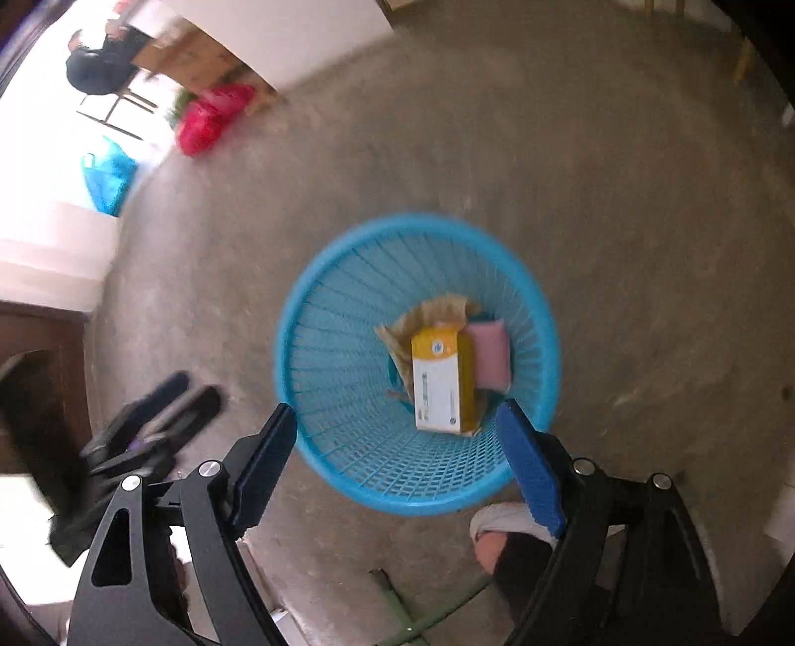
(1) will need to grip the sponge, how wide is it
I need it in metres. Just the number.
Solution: 0.043
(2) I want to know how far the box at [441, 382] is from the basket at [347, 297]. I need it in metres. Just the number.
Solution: 0.146
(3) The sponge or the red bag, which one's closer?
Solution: sponge
